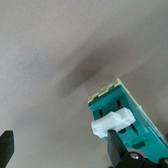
the green load switch at pixel (146, 136) forward distance from tips along the tool axis	0.6 cm
fingertip-to-green load switch at pixel (146, 136) lateral offset	right 9.2 cm
the white lever at pixel (112, 122) depth value	14.8 cm
gripper line to the green load switch at pixel (146, 136), vertical (wrist cam)	down 0.7 cm
TCP centering move for the white lever at pixel (112, 122)	right 4.9 cm; up 1.6 cm
